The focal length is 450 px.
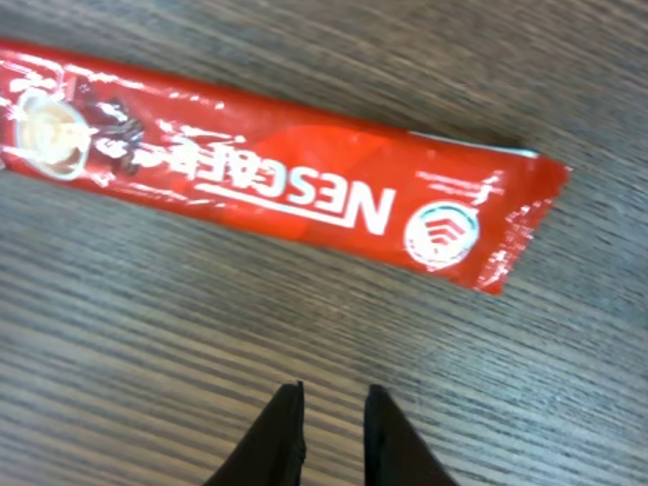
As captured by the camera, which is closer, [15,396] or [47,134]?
[47,134]

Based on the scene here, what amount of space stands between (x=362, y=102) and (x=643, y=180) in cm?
6.2

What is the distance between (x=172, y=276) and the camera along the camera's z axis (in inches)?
4.60

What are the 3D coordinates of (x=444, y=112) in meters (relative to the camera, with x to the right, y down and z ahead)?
(0.025, -0.027, 0.092)

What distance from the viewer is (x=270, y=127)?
3.64 inches

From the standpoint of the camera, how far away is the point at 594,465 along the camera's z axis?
0.128m

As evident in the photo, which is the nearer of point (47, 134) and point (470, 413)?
point (47, 134)

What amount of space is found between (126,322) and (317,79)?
0.275ft

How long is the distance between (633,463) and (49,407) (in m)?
0.177

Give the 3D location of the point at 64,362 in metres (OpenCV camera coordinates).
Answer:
(-0.077, 0.036, 0.134)

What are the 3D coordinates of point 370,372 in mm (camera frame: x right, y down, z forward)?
(13, 35, 122)

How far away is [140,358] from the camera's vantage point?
13.0 centimetres

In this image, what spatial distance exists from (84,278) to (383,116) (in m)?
0.088

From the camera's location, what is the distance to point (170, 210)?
0.348 feet

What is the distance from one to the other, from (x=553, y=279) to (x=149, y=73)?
101 mm

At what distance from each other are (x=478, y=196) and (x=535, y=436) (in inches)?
3.07

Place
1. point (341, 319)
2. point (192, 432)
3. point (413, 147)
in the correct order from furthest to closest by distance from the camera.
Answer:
1. point (192, 432)
2. point (341, 319)
3. point (413, 147)

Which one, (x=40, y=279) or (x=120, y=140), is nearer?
(x=120, y=140)

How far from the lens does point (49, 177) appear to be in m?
0.105

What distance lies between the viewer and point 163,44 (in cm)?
9.3

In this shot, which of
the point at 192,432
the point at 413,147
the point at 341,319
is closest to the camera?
the point at 413,147

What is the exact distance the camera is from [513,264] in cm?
10.4

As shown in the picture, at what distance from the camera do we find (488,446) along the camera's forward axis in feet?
0.423
